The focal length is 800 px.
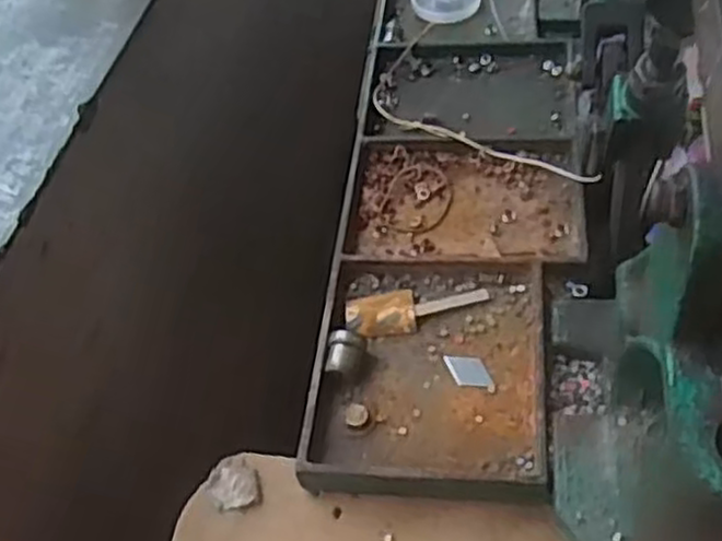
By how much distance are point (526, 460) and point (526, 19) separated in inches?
14.76

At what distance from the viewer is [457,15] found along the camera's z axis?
650 mm

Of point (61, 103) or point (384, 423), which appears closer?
point (384, 423)

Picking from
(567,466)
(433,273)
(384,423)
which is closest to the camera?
(567,466)

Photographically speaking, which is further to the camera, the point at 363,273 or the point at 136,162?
the point at 136,162

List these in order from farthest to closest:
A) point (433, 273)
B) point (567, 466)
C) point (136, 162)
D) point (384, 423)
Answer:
point (136, 162)
point (433, 273)
point (384, 423)
point (567, 466)

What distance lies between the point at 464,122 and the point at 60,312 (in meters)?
0.300

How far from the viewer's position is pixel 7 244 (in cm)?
44.4

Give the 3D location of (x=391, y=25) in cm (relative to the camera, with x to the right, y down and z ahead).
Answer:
(2.4, -19.6, 63.6)

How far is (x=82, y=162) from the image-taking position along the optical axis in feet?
1.659

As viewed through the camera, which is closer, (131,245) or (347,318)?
(347,318)

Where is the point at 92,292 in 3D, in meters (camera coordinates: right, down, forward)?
(-0.179, 0.014, 0.542)

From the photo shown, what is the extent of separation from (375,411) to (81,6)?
1.191ft

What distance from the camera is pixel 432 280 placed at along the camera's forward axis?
0.489 m

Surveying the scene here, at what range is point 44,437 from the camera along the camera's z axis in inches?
19.68

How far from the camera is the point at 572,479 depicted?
0.389 meters

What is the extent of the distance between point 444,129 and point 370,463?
251 millimetres

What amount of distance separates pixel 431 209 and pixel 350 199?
2.13 inches

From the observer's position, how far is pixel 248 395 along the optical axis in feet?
2.619

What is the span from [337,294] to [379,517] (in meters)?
0.132

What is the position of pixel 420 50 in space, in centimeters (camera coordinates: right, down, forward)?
(4.6, -16.9, 61.1)

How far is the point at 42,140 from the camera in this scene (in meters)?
0.490

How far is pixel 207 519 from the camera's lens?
0.425 metres
